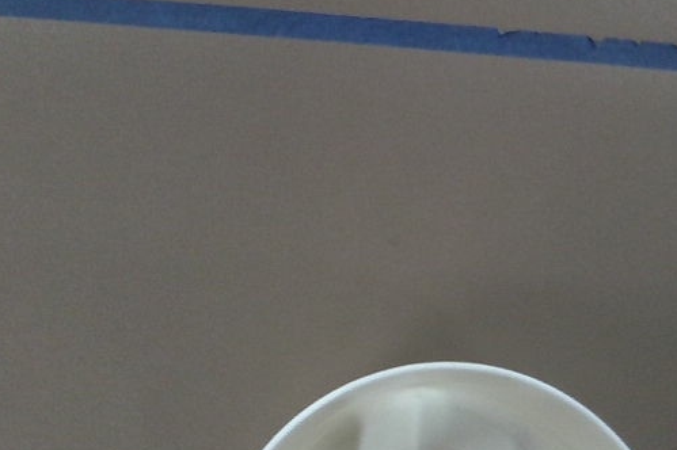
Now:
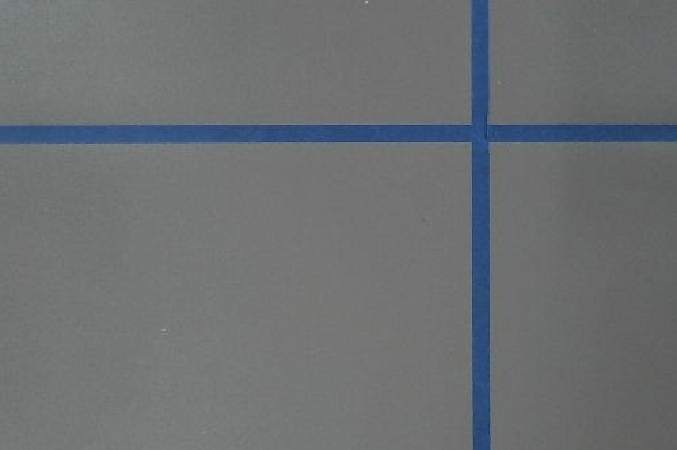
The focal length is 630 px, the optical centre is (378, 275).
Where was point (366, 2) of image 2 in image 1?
out of view
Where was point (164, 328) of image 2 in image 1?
out of view
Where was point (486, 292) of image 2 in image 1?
out of view
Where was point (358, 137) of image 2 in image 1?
out of view
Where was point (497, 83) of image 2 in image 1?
out of view
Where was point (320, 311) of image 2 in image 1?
out of view
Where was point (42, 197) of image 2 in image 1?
out of view
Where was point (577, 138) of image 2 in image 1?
out of view
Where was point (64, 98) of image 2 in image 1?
out of view
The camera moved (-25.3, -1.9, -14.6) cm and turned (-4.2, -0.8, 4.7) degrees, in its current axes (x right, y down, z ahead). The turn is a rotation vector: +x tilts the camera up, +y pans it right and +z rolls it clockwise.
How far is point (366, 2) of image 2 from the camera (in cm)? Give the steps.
Same point in image 1: out of view, so can't triangulate
Depth by eye ≈ 35.1 cm
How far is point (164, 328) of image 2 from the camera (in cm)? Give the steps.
Same point in image 1: out of view, so can't triangulate
Depth by eye ≈ 35.4 cm
